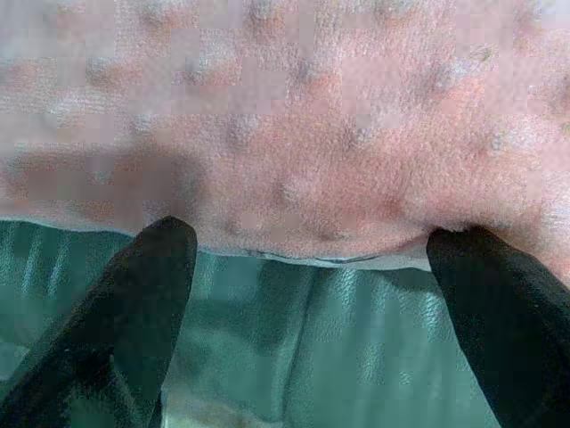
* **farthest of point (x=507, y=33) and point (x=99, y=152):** Point (x=99, y=152)
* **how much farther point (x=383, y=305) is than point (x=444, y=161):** 9.8 centimeters
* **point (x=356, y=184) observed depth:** 8.4 centimeters
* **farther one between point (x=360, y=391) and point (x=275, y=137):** Point (x=360, y=391)
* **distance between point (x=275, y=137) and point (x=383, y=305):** 12.2 centimeters
